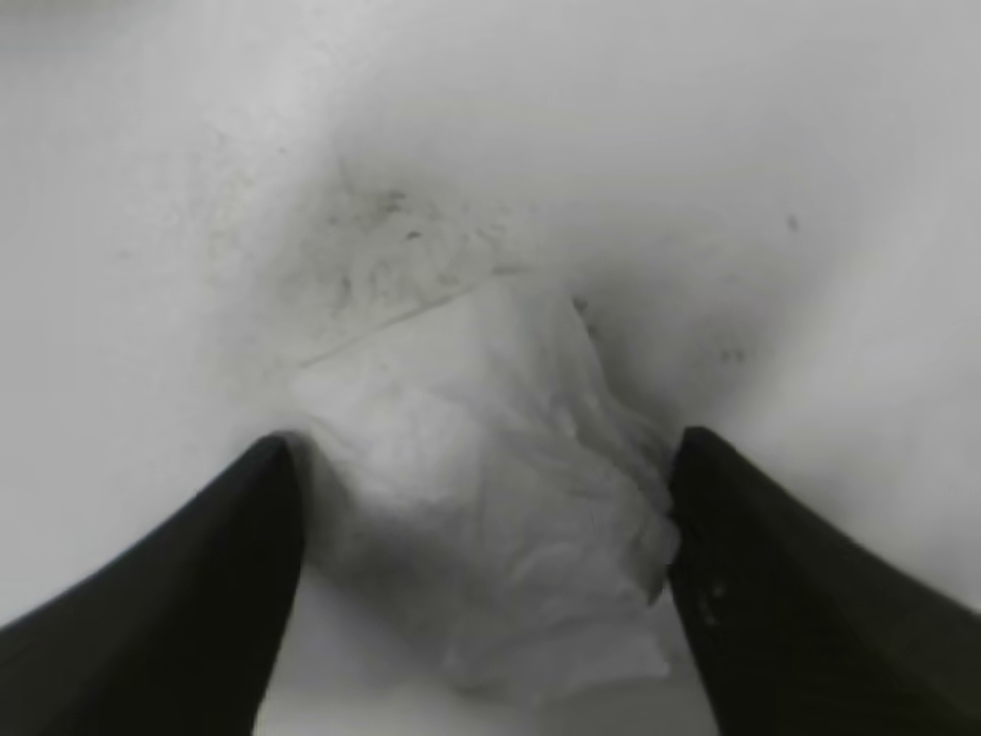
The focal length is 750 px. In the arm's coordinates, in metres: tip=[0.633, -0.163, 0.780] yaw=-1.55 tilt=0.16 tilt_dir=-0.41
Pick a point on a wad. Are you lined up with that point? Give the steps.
Wad: at (492, 489)
Going straight down, the gripper lands at: (486, 498)
Error right in the picture ≈ -0.001 m
Error up in the picture ≈ 0.011 m
Picture right, in the arm's axes = (cos(yaw), sin(yaw)) = (cos(-1.55), sin(-1.55)) = (0.021, -1.000)
Picture up, in the arm's axes = (-sin(yaw), cos(yaw)) = (1.000, 0.021)
Move = error right * picture right + error up * picture up = -0.001 * (0.021, -1.000) + 0.011 * (1.000, 0.021) = (0.011, 0.001) m
Goal = tip + move = (0.633, -0.163) + (0.011, 0.001) = (0.644, -0.162) m
Length of the move = sqrt(0.011^2 + 0.001^2) = 0.011 m
Lined up (within 0.02 m)? 0.011 < 0.02, so yes
